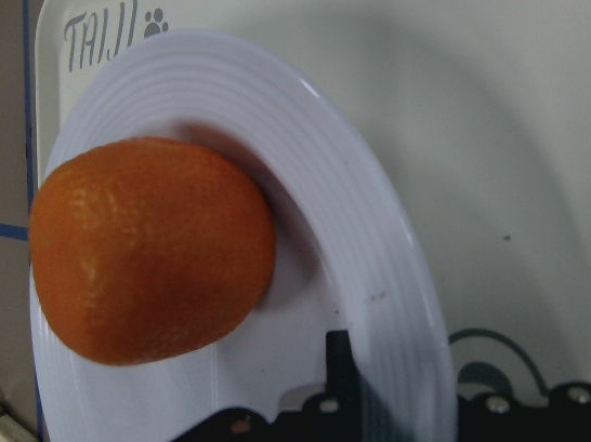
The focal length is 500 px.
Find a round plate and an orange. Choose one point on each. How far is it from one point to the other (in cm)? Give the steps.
Round plate: pixel (205, 88), depth ≈ 15.7 cm
Orange: pixel (152, 233), depth ≈ 14.1 cm
Difference across the image ≈ 4.5 cm
Depth difference = 15.7 − 14.1 = 1.6 cm
Straight-line distance = √(difference across the image² + depth difference²) = √(4.5² + 1.6²) = 4.8 cm
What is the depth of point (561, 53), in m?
0.13
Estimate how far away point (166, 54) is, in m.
0.17
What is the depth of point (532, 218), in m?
0.14
